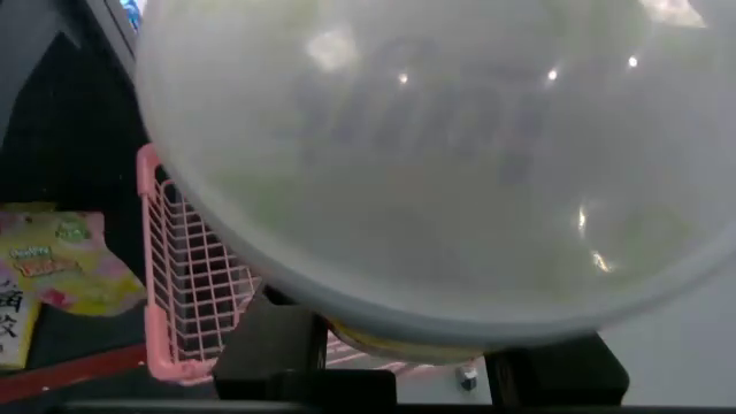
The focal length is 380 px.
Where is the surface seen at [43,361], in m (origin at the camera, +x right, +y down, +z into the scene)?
(-0.469, 0.221, 0.547)

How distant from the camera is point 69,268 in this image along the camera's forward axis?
49.2cm

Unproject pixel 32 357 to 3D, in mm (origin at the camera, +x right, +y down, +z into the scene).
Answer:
(-485, 215, 549)

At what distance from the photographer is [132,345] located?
22.43 inches

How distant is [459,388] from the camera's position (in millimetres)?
1082

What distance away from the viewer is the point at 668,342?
4.110ft

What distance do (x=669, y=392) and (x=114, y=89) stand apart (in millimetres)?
1618

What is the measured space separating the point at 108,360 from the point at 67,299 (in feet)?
0.371

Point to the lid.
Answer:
(437, 161)

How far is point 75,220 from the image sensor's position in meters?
0.462

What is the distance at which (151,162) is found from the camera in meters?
0.495

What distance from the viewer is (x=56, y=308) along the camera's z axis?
582 mm

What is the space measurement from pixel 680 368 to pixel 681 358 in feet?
0.121

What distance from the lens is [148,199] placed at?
0.468 meters

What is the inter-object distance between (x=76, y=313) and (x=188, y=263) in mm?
212
